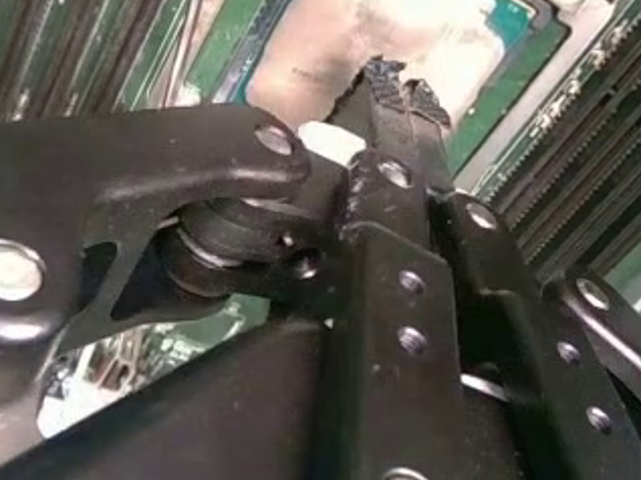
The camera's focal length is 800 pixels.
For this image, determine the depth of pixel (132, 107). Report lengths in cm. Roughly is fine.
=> Maybe 18 cm.
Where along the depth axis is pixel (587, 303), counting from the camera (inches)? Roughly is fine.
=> Somewhere near 5 in.
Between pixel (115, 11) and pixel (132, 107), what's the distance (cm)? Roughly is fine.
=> They're about 2 cm apart.
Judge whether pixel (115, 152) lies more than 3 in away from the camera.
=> yes
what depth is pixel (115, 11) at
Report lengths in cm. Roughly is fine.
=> 16 cm or so.
